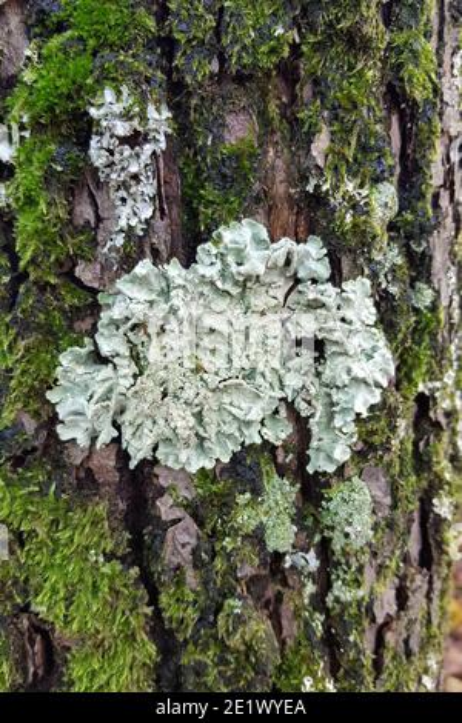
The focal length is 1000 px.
(1) Need depth of the pale green lichen at pixel <227, 356> from the camera. Answer in millimeters.
Solution: 287 mm.
(2) The pale green lichen at pixel <227, 356>, length end to end? Answer in millimeters.
Solution: 95 mm.
